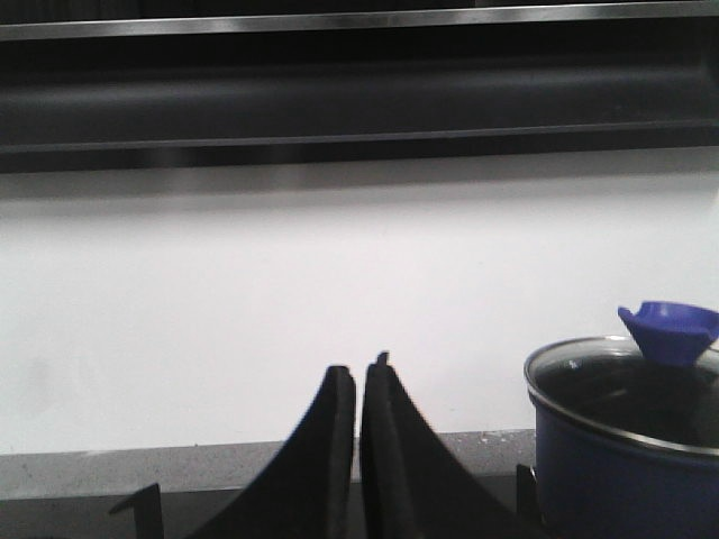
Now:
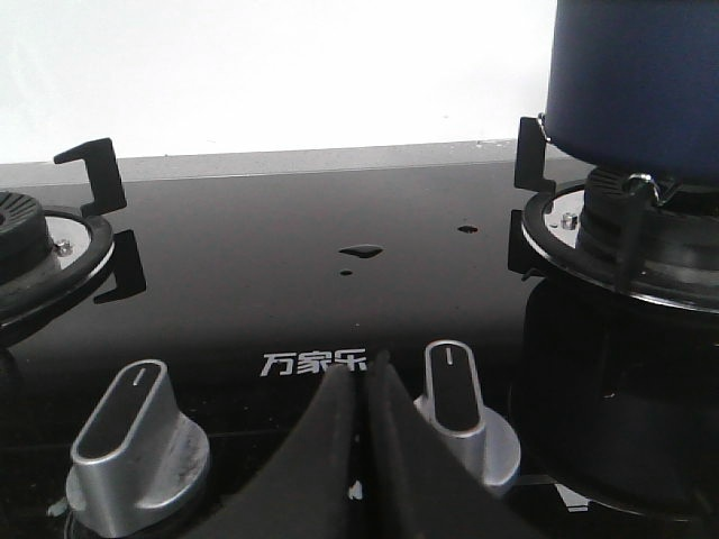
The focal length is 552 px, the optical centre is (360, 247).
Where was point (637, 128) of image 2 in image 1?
out of view
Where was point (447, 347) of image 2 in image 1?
out of view
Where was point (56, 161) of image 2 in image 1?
[112, 511]
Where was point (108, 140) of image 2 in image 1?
[155, 487]
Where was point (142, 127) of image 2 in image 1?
[178, 420]
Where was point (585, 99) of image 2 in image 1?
[566, 502]
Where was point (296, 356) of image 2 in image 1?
out of view
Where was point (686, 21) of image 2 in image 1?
[634, 476]
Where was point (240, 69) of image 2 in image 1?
[270, 370]
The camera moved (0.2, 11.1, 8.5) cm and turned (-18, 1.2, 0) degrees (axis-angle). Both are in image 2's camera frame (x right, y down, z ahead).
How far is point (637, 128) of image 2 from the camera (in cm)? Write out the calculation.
In image 1: out of view, so can't triangulate
Depth by eye ≈ 25.0 cm
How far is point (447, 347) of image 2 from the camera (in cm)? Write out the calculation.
In image 1: out of view, so can't triangulate
Depth by eye ≈ 18.3 cm
